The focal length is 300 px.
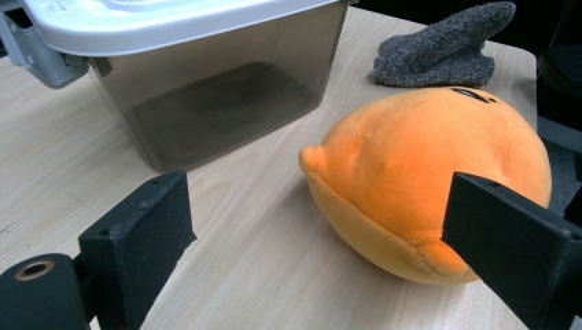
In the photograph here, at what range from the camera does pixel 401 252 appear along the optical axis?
0.475 feet

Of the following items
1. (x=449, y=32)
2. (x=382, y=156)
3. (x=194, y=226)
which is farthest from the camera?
(x=449, y=32)

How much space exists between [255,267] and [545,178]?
17.8 cm

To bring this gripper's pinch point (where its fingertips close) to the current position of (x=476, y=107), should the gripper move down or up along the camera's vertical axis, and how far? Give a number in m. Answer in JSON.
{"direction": "up", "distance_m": 0.040}

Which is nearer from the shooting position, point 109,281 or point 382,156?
point 109,281

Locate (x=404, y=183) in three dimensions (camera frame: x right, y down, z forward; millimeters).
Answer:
(56, 9, 147)

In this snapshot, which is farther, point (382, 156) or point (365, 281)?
point (365, 281)

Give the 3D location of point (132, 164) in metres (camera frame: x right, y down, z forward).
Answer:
(-0.140, -0.001, 0.261)

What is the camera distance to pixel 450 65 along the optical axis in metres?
0.357

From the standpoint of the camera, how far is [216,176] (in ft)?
0.841

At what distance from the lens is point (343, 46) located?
1.423 feet

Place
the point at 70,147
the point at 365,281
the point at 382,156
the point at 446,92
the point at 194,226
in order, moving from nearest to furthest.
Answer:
the point at 382,156, the point at 446,92, the point at 365,281, the point at 194,226, the point at 70,147

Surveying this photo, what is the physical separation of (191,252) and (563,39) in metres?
0.479

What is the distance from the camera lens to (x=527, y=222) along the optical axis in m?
0.068

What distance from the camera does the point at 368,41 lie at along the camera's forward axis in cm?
44.6

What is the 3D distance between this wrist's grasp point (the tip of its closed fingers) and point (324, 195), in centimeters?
6.6

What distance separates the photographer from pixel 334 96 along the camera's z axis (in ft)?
1.131

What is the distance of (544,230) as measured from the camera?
6.4 cm

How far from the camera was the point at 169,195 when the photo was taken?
3.23 inches

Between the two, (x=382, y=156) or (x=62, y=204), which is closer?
(x=382, y=156)

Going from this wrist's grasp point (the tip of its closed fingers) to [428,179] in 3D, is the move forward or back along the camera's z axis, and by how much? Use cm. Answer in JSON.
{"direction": "forward", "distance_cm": 3.1}

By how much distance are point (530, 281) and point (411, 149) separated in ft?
0.304

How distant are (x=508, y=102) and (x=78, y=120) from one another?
1.569ft

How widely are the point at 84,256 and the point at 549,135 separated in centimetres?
170.2

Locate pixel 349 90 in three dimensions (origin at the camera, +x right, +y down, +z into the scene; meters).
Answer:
(0.070, -0.090, 0.356)

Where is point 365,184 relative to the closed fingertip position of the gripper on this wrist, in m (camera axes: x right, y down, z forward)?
(0.030, 0.003, 0.044)

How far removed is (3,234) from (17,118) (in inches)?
5.68
